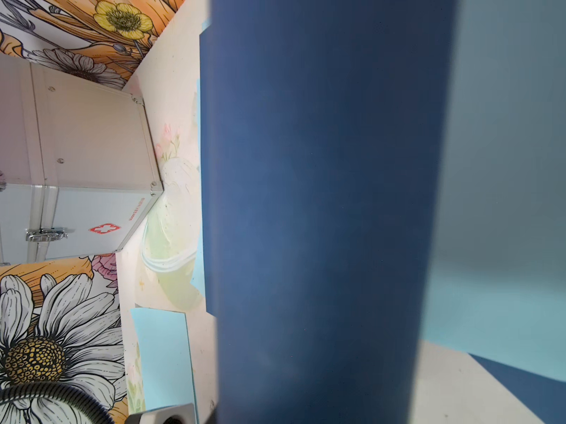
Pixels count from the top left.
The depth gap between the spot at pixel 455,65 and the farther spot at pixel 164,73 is 0.222 m.
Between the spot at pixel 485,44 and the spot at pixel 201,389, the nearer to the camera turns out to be the spot at pixel 485,44.
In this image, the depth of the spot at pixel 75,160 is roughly 0.302 m.
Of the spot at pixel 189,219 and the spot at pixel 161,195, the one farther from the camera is the spot at pixel 161,195.
